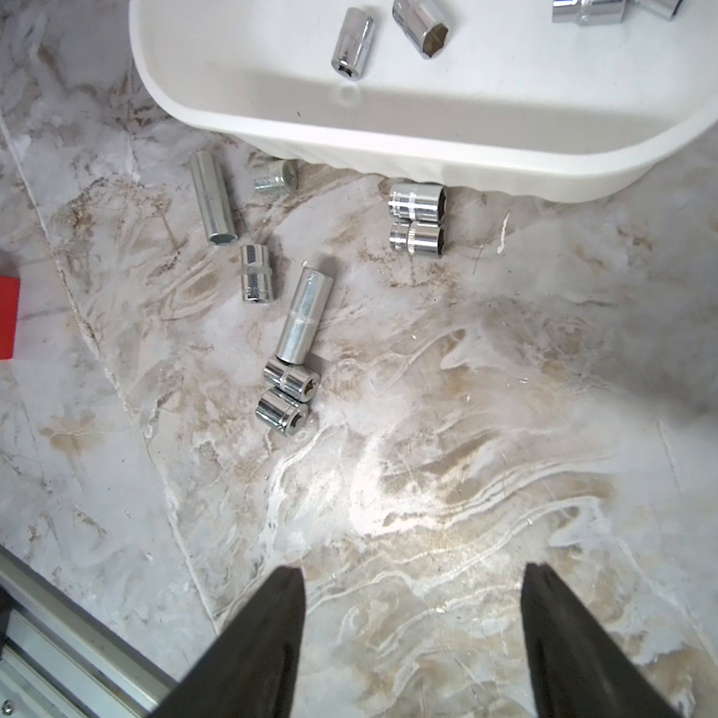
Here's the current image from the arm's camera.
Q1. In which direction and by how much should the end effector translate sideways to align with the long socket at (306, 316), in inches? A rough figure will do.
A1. left: 2

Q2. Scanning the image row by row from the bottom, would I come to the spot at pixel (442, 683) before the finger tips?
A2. yes

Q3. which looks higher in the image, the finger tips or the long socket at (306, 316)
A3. the long socket at (306, 316)

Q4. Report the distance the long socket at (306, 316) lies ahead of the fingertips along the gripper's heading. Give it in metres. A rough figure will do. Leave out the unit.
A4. 0.14

